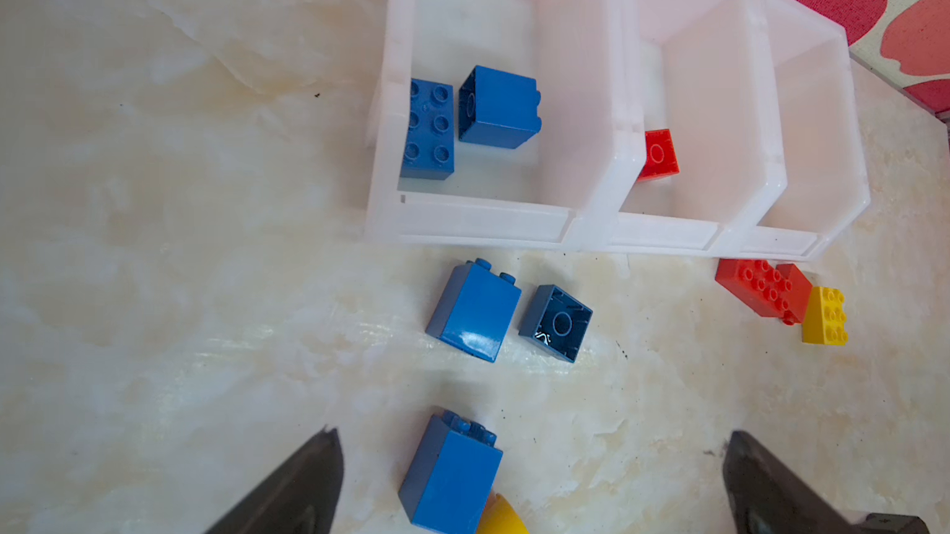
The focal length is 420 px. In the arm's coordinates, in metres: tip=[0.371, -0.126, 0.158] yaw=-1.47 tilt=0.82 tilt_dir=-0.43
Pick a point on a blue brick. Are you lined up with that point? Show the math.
Blue brick: at (448, 482)
Spot straight below the gripper: (403, 372)
Error right in the image ≈ 0.017 m
Error up in the image ≈ -0.043 m
Image right, in the arm's axes = (cos(yaw), sin(yaw)) = (cos(-1.47), sin(-1.47)) = (0.101, -0.995)
Image up, in the arm's axes = (-sin(yaw), cos(yaw)) = (0.995, 0.101)
Move = error right * image right + error up * image up = 0.017 * (0.101, -0.995) + (-0.043) * (0.995, 0.101) = (-0.041, -0.021) m
Target = tip + move = (0.371, -0.126) + (-0.041, -0.021) = (0.330, -0.147) m
Length of the move = sqrt((-0.041)^2 + (-0.021)^2) = 0.046 m
Lined up (within 0.02 m)? 0.046 >= 0.02, so no
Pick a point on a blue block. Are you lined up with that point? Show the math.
Blue block: at (497, 96)
Spot straight below the gripper: (403, 372)
Error right in the image ≈ 0.035 m
Error up in the image ≈ 0.138 m
Image right, in the arm's axes = (cos(yaw), sin(yaw)) = (cos(-1.47), sin(-1.47)) = (0.101, -0.995)
Image up, in the arm's axes = (-sin(yaw), cos(yaw)) = (0.995, 0.101)
Move = error right * image right + error up * image up = 0.035 * (0.101, -0.995) + 0.138 * (0.995, 0.101) = (0.141, -0.021) m
Target = tip + move = (0.371, -0.126) + (0.141, -0.021) = (0.512, -0.147) m
Length of the move = sqrt(0.141^2 + (-0.021)^2) = 0.143 m
Lined up (within 0.02 m)? 0.143 >= 0.02, so no
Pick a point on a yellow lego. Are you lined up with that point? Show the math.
Yellow lego: at (823, 331)
Spot straight below the gripper: (403, 372)
Error right in the image ≈ 0.350 m
Error up in the image ≈ 0.012 m
Image right, in the arm's axes = (cos(yaw), sin(yaw)) = (cos(-1.47), sin(-1.47)) = (0.101, -0.995)
Image up, in the arm's axes = (-sin(yaw), cos(yaw)) = (0.995, 0.101)
Move = error right * image right + error up * image up = 0.350 * (0.101, -0.995) + 0.012 * (0.995, 0.101) = (0.047, -0.347) m
Target = tip + move = (0.371, -0.126) + (0.047, -0.347) = (0.418, -0.473) m
Length of the move = sqrt(0.047^2 + (-0.347)^2) = 0.350 m
Lined up (within 0.02 m)? 0.350 >= 0.02, so no
